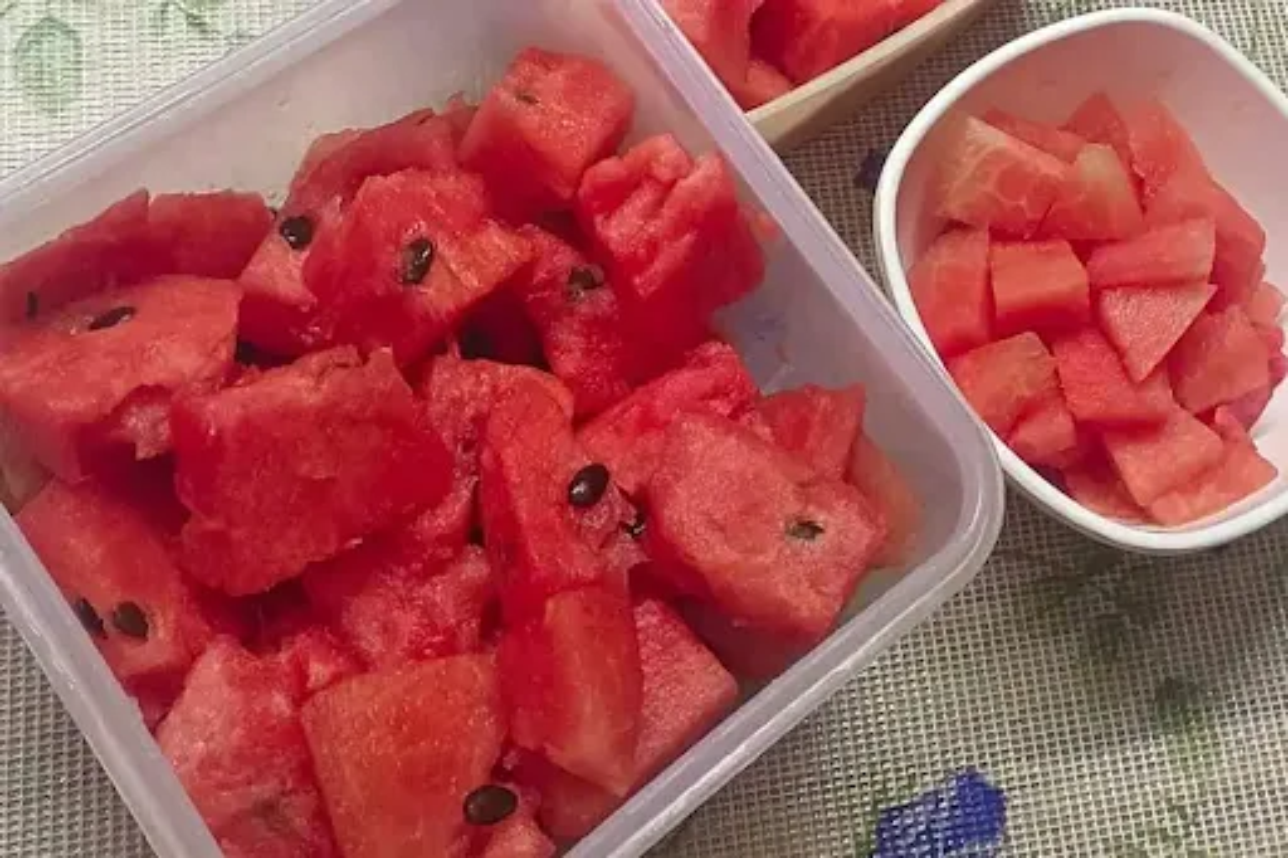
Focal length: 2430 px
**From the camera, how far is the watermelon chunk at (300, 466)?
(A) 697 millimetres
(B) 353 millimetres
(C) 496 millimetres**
C

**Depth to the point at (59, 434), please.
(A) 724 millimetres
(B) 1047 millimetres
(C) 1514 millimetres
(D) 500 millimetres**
D

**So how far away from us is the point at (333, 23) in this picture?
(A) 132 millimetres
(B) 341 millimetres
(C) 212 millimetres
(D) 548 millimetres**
D

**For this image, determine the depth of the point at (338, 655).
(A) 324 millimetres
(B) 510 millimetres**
B

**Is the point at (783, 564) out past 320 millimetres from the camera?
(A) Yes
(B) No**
A

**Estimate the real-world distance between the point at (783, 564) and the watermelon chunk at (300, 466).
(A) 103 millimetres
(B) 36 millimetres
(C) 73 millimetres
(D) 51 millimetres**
A

